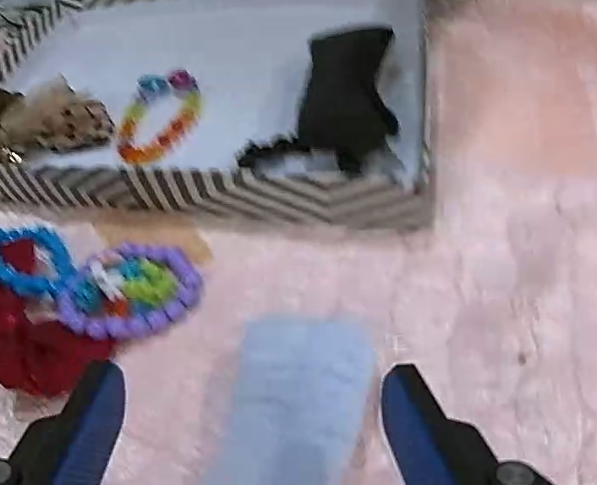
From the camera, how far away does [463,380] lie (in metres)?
0.193

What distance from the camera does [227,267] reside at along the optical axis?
246 mm

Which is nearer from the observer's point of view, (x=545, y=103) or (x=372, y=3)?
(x=545, y=103)

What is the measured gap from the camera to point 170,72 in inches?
13.96

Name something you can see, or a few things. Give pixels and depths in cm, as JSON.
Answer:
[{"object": "striped box", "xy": [188, 197], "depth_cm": 25.5}, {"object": "blue hair clip", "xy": [285, 434], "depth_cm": 14.9}]

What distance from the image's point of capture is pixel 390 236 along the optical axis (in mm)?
246

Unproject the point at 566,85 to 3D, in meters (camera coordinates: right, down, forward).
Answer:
(0.183, -0.104, 0.304)

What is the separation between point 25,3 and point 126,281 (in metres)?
0.428

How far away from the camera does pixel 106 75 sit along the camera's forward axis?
0.367 m

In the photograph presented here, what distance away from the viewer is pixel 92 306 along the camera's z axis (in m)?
0.222

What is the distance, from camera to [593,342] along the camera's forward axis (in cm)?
19.2

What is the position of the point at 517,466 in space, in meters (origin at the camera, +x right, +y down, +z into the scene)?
(0.039, 0.039, 0.079)

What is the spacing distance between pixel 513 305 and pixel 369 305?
2.51 inches

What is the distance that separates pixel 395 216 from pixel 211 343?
101 mm

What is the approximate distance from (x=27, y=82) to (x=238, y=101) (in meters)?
0.204

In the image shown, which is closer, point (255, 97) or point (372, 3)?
point (255, 97)

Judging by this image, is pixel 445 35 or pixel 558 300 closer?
pixel 558 300

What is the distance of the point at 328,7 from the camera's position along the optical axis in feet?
1.248
